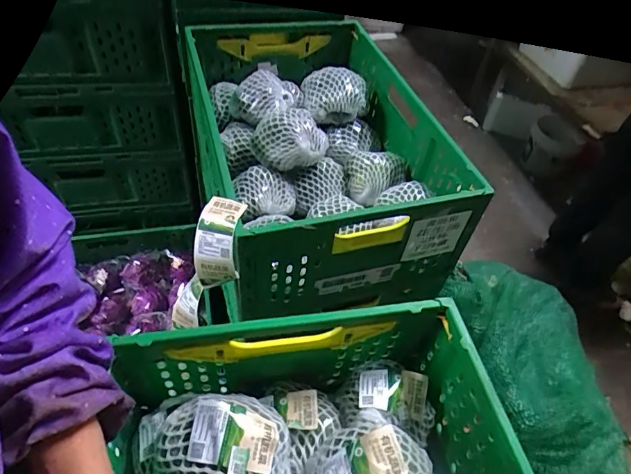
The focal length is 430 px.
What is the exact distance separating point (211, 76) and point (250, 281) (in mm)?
629

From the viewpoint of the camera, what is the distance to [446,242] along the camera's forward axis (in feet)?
2.345

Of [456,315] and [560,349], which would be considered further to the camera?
[560,349]

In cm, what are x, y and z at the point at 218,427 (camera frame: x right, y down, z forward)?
(-9.4, 18.3, 41.8)

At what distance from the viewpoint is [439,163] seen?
0.765m

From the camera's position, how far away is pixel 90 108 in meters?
1.162

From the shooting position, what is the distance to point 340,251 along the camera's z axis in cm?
64.9

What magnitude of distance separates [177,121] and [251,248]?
0.792m

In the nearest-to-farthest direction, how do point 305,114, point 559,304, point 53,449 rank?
point 53,449, point 305,114, point 559,304

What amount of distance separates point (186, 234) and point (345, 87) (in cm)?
76.1

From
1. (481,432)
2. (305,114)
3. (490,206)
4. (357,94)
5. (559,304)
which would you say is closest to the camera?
(481,432)

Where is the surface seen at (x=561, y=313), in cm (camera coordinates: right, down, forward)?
(62.6, 19.3, 110.1)

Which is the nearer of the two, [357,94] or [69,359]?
[69,359]

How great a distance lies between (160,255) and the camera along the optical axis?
143.4 centimetres

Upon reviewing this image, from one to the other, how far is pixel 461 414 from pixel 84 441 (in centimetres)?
40.0

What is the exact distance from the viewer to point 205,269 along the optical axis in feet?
1.967

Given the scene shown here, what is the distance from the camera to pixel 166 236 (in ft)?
4.770

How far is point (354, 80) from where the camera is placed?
0.947m

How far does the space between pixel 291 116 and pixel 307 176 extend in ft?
0.378

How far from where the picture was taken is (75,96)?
1.134m

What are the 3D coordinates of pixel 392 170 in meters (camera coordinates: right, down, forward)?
(0.145, -0.125, 0.816)

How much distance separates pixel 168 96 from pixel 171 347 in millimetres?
900

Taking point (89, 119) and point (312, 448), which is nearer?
point (312, 448)
